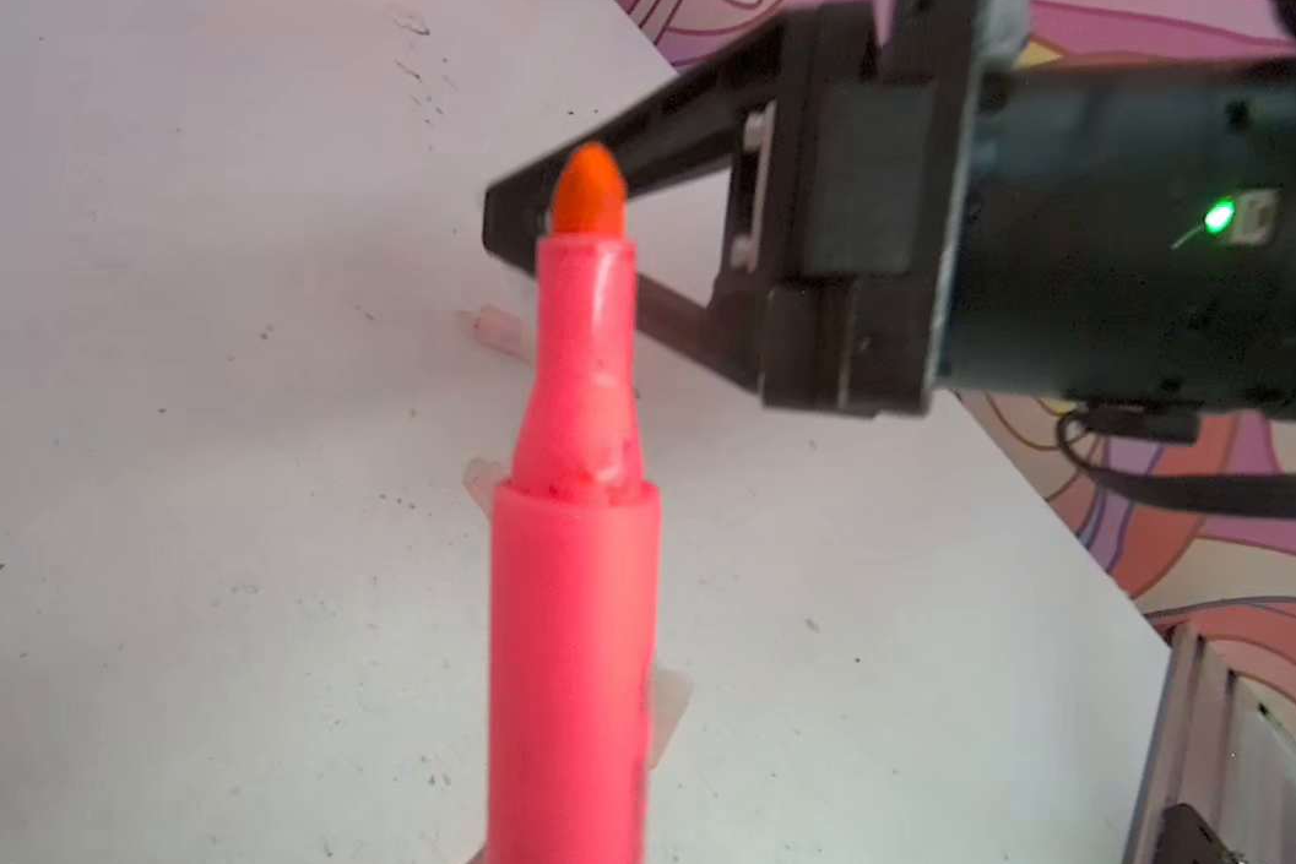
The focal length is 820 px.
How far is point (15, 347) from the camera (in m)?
0.26
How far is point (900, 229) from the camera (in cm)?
13.4
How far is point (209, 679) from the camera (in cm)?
23.7
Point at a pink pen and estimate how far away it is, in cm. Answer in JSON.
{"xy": [576, 519], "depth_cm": 6.6}
